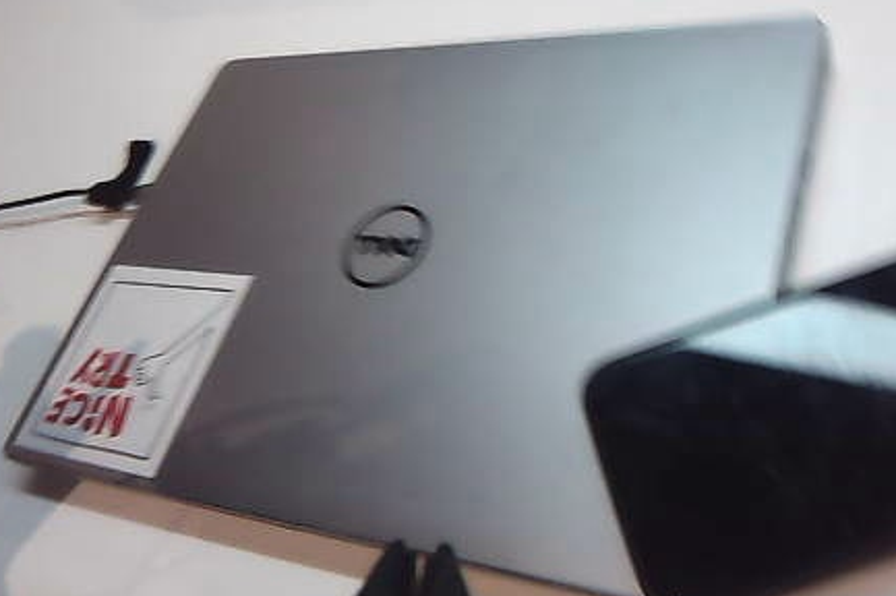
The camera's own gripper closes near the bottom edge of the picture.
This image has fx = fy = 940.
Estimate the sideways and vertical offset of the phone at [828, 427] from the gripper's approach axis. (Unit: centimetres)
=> Move the gripper 9.6 cm right and 10.9 cm down.
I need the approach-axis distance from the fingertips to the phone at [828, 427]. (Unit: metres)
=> About 0.137 m, forward only.
